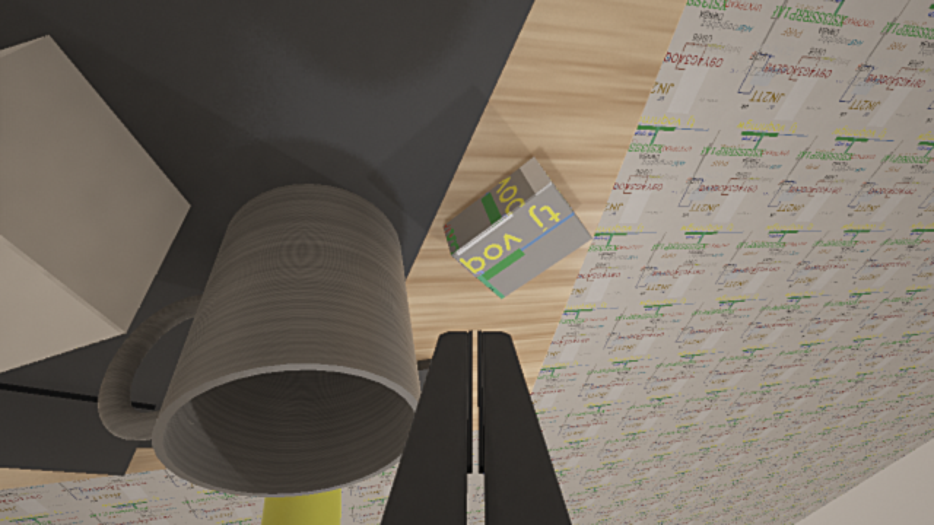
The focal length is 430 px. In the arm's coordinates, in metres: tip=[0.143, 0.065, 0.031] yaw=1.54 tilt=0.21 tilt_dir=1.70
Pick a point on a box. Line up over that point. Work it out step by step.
Box: at (515, 231)
Going straight down, the gripper lands at: (415, 123)
Gap right in the picture: about 0.044 m
Gap up in the picture: about -0.050 m
Picture right, in the arm's axes = (cos(yaw), sin(yaw)) = (cos(1.54), sin(1.54)) = (0.031, 1.000)
Picture up, in the arm's axes = (-sin(yaw), cos(yaw)) = (-1.000, 0.031)
Move = gap right * picture right + gap up * picture up = 0.044 * (0.031, 1.000) + (-0.050) * (-1.000, 0.031) = (0.051, 0.042) m
Goal = tip + move = (0.143, 0.065) + (0.051, 0.042) = (0.194, 0.107) m
Distance to move = sqrt(0.051^2 + 0.042^2) = 0.066 m
Lined up before the move (within 0.02 m)? 0.066 >= 0.02, so no
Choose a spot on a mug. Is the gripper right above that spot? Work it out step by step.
Mug: at (278, 314)
Going straight down, the gripper lands at: (415, 123)
Gap right in the picture: about -0.058 m
Gap up in the picture: about -0.025 m
Picture right, in the arm's axes = (cos(yaw), sin(yaw)) = (cos(1.54), sin(1.54)) = (0.031, 1.000)
Picture up, in the arm's axes = (-sin(yaw), cos(yaw)) = (-1.000, 0.031)
Move = gap right * picture right + gap up * picture up = -0.058 * (0.031, 1.000) + (-0.025) * (-1.000, 0.031) = (0.023, -0.059) m
Goal = tip + move = (0.143, 0.065) + (0.023, -0.059) = (0.166, 0.006) m
Distance to move = sqrt(0.023^2 + (-0.059)^2) = 0.063 m
Lined up (within 0.02 m)? 0.063 >= 0.02, so no
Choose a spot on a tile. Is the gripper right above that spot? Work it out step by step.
Tile: at (60, 433)
Going straight down, the gripper lands at: (415, 123)
Gap right in the picture: about -0.250 m
Gap up in the picture: about -0.184 m
Picture right, in the arm's axes = (cos(yaw), sin(yaw)) = (cos(1.54), sin(1.54)) = (0.031, 1.000)
Picture up, in the arm's axes = (-sin(yaw), cos(yaw)) = (-1.000, 0.031)
Move = gap right * picture right + gap up * picture up = -0.250 * (0.031, 1.000) + (-0.184) * (-1.000, 0.031) = (0.176, -0.256) m
Goal = tip + move = (0.143, 0.065) + (0.176, -0.256) = (0.319, -0.191) m
Distance to move = sqrt(0.176^2 + (-0.256)^2) = 0.311 m
Lined up (within 0.02 m)? 0.311 >= 0.02, so no
